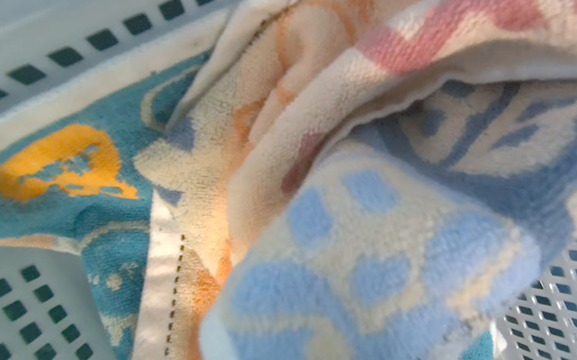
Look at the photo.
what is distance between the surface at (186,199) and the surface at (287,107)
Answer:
~0.058 m.
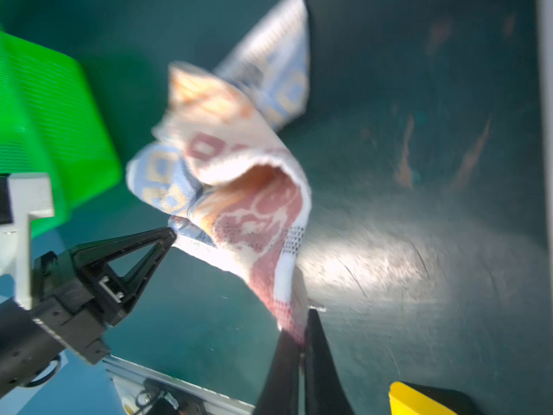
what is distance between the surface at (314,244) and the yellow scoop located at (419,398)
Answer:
~0.186 m.
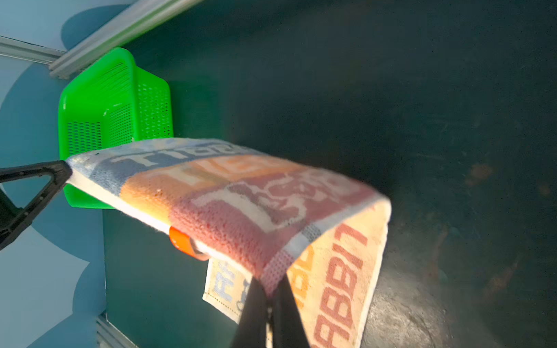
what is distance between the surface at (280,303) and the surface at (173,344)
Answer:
~0.574 m.
